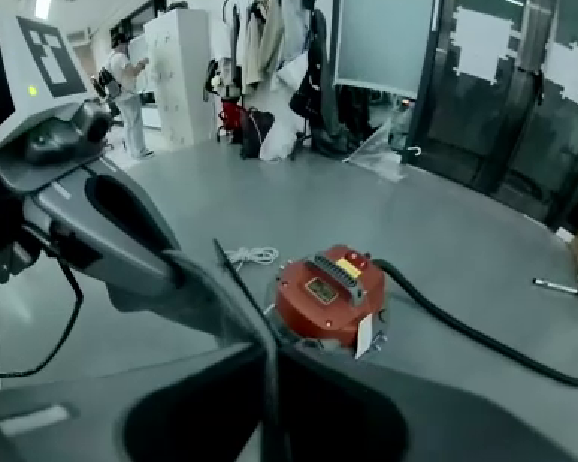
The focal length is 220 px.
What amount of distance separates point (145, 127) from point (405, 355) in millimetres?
5555

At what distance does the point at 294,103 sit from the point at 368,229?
3.973ft

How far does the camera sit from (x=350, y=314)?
0.42 meters

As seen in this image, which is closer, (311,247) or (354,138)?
(311,247)

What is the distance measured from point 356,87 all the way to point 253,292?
243.5 cm

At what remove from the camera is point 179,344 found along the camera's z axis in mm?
716

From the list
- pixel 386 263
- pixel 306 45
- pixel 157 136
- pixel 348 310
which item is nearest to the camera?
pixel 348 310

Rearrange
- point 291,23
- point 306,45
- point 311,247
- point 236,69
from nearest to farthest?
point 311,247 < point 291,23 < point 306,45 < point 236,69

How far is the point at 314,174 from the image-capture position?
1.83 metres

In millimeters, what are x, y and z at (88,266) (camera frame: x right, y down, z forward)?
(-115, 21, 102)

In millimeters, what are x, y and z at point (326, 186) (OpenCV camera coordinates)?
(284, -338, 1680)

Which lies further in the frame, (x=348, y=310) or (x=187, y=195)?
(x=187, y=195)

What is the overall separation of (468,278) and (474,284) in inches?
1.78

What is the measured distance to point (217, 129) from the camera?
2522mm

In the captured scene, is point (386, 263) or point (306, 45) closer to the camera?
point (386, 263)

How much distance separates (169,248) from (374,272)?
0.47m

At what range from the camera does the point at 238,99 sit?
7.269 ft

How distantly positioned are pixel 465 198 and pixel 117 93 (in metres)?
4.07

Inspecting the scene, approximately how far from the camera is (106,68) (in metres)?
2.00

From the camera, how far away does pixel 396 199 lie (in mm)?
1587

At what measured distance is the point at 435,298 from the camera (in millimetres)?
944

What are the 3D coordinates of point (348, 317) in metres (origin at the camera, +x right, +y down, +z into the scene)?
(0.116, 0.166, 0.413)

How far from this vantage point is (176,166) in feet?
6.29
